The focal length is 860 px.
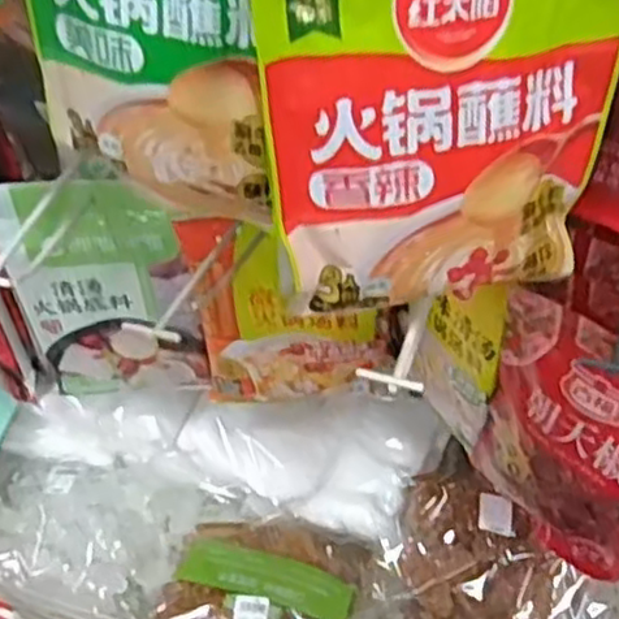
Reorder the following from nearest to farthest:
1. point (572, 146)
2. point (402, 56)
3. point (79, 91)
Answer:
point (402, 56), point (572, 146), point (79, 91)

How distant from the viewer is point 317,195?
39.6 centimetres

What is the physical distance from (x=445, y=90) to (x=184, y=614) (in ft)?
1.881

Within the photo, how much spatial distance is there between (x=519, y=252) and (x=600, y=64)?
0.095 meters

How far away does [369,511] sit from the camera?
0.800 m

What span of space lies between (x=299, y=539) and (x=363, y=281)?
46.4 cm

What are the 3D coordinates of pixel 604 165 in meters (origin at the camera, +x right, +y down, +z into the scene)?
(0.163, -0.079, 0.478)

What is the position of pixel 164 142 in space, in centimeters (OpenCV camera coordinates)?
(-7.6, -8.8, 48.0)

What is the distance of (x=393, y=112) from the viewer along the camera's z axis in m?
0.379

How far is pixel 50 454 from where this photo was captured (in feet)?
2.980

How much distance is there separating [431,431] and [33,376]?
385 millimetres

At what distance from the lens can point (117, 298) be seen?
2.291ft

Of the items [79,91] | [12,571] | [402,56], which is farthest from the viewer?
[12,571]

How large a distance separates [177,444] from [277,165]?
20.12 inches

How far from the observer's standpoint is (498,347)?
0.629 metres

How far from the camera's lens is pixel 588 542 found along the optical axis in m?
0.637

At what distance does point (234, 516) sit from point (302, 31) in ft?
1.966

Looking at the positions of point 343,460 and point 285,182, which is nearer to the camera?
point 285,182

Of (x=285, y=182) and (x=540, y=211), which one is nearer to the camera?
(x=285, y=182)

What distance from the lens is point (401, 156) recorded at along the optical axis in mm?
388

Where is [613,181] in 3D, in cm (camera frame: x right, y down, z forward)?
(16.9, -7.0, 47.9)

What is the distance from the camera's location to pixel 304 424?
84.6 cm
